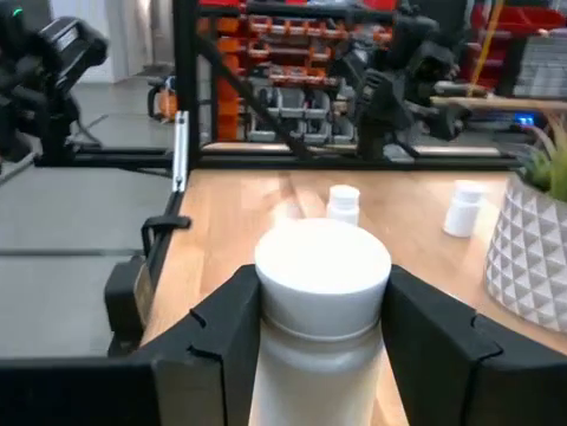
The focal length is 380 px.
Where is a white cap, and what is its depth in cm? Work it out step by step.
Pixel: (321, 260)
Endpoints: (261, 279), (386, 279)
Size in the image = 386 - 261 = 125 px
True size ≈ 3.0 cm
Depth = focal length · true size / size in the image = 380 · 3.0 / 125 = 9.1 cm
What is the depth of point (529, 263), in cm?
35.2
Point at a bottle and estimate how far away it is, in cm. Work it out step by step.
Pixel: (343, 208)
Endpoints: (330, 202), (358, 206)
Size in the image = √((358 - 330)² + (206 - 202)²) = 28 px
True size ≈ 3.4 cm
Depth = focal length · true size / size in the image = 380 · 3.4 / 28 = 46.1 cm
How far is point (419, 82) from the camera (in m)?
0.571
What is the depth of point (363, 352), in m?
0.097
